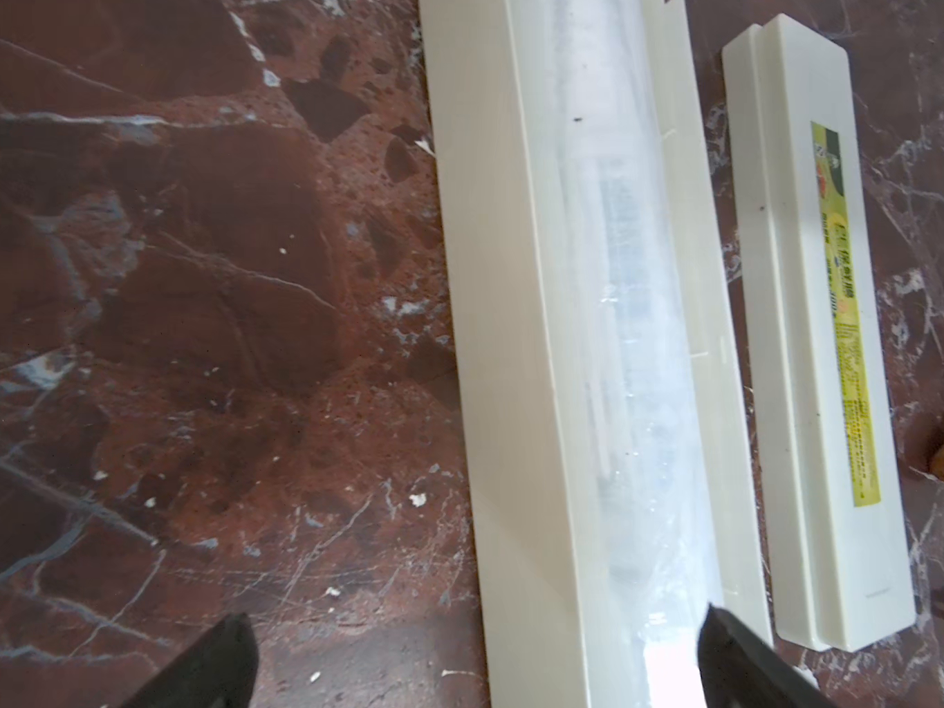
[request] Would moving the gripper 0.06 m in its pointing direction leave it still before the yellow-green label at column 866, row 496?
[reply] Yes
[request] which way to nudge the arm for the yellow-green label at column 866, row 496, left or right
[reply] right
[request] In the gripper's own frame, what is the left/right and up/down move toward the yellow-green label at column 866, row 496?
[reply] Right by 0.223 m, down by 0.090 m
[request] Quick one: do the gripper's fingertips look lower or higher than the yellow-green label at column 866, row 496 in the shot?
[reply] Lower
